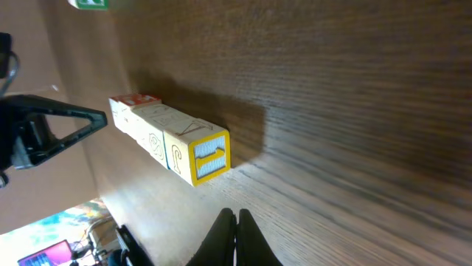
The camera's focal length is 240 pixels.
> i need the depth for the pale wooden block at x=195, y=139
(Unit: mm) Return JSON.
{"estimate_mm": 138}
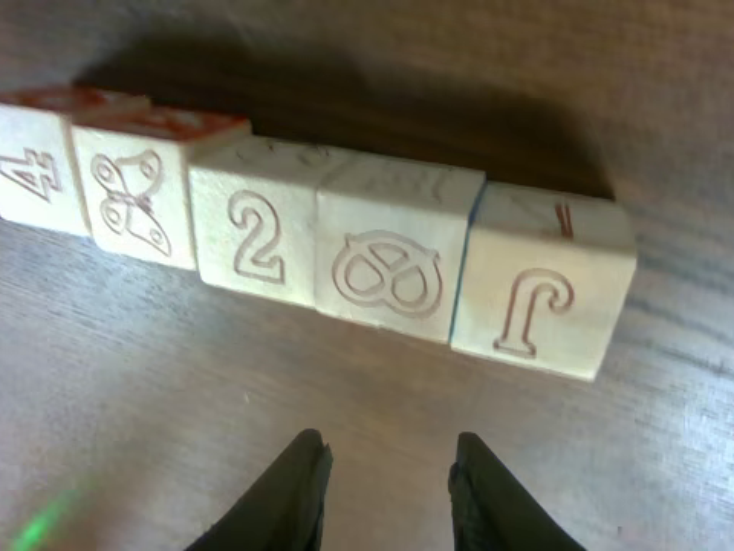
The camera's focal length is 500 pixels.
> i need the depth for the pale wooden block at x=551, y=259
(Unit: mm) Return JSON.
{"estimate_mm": 91}
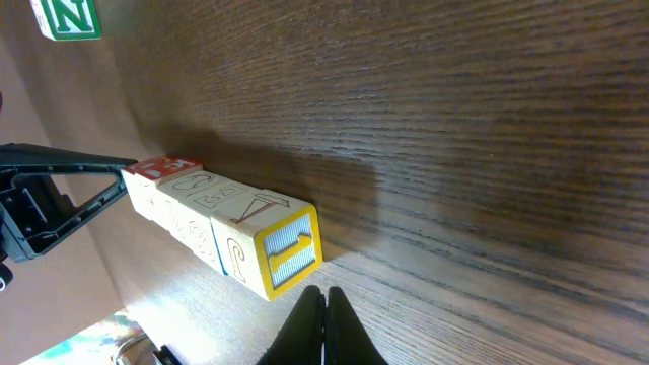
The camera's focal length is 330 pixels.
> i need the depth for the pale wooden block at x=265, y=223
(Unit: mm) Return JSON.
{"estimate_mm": 122}
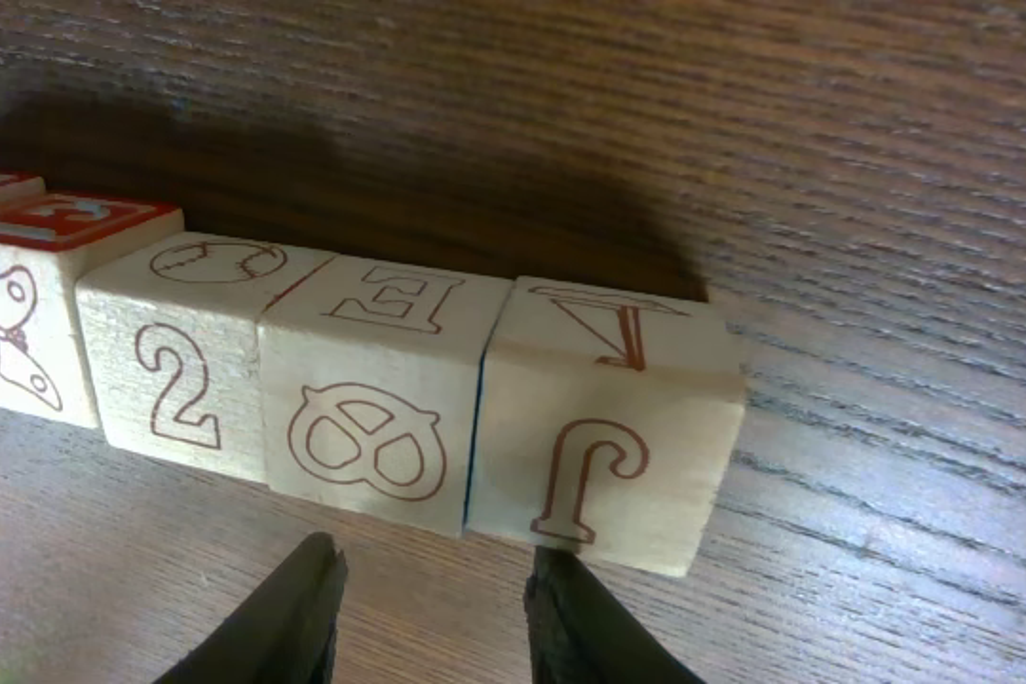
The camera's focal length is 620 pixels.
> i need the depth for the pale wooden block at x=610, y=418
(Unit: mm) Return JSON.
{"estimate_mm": 74}
